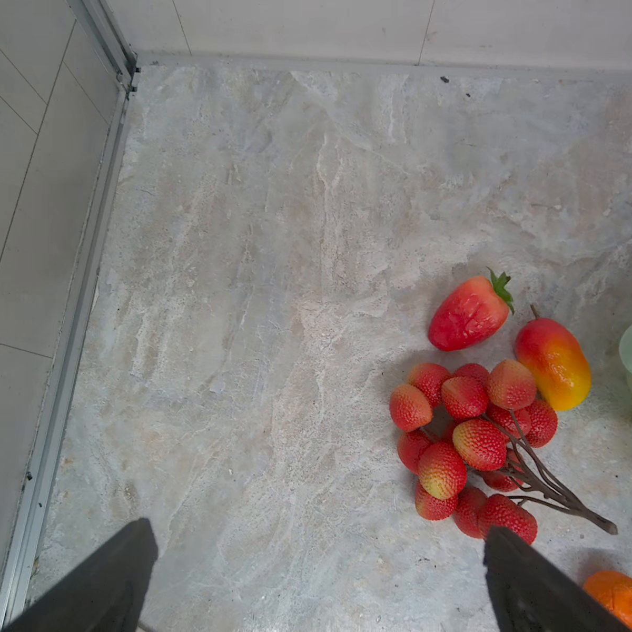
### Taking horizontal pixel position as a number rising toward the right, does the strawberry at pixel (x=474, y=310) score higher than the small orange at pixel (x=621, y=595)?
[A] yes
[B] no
[B] no

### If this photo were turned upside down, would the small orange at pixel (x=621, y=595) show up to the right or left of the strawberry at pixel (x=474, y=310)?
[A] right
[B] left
[B] left

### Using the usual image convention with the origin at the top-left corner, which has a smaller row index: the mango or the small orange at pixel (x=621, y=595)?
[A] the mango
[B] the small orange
[A] the mango

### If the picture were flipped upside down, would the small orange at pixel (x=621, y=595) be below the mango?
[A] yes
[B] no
[B] no

